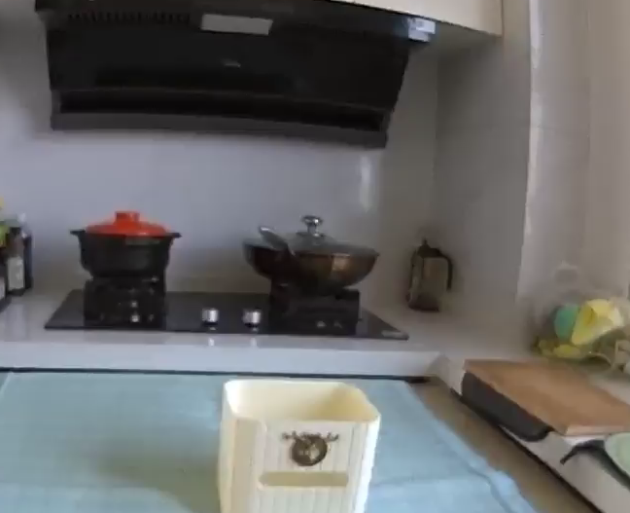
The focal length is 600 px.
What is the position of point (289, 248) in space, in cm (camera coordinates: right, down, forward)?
(-4.8, -1.5, 114.1)

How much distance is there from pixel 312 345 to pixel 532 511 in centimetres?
55.9

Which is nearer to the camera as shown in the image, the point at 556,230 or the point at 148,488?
the point at 148,488

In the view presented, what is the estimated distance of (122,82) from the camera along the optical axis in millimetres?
1357

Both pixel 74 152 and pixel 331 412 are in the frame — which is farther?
pixel 74 152

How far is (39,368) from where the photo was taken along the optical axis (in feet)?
3.173

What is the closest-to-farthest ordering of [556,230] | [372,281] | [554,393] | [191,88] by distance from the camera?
[554,393] → [556,230] → [191,88] → [372,281]

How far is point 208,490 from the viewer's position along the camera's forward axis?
646mm

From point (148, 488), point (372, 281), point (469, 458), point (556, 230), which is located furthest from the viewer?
point (372, 281)

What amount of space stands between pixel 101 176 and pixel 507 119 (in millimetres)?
1020

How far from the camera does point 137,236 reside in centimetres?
121.4

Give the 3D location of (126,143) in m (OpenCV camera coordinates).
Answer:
(-0.476, -0.307, 1.505)

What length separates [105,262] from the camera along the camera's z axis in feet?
4.004

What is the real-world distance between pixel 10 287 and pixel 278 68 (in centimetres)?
84.7

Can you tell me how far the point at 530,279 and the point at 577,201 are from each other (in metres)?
0.225

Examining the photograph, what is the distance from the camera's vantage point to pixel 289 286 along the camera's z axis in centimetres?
133.6

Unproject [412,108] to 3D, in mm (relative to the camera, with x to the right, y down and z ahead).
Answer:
(291, -430, 1698)

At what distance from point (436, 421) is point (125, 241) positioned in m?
0.712

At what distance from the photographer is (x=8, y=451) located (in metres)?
0.658

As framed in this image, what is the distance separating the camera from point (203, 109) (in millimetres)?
1461

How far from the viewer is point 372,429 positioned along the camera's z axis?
23.28 inches

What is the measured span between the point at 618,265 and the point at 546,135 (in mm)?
316

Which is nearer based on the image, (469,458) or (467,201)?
(469,458)
